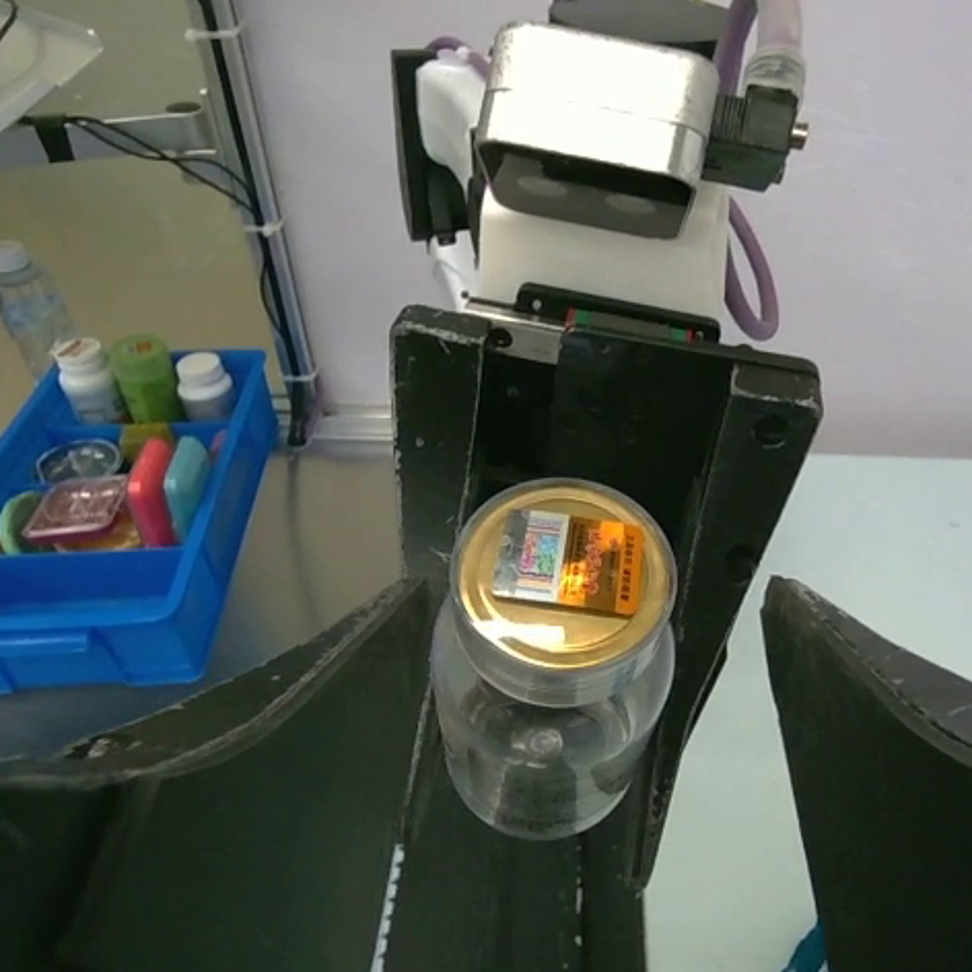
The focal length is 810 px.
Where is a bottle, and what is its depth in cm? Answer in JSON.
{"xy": [23, 289], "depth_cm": 75.6}
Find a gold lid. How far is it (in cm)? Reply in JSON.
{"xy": [554, 637], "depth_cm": 13.6}
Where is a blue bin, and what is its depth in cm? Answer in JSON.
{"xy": [42, 618], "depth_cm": 54.7}
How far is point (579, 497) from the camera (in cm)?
15.0
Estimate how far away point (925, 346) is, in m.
0.83
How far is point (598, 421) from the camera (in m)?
0.20
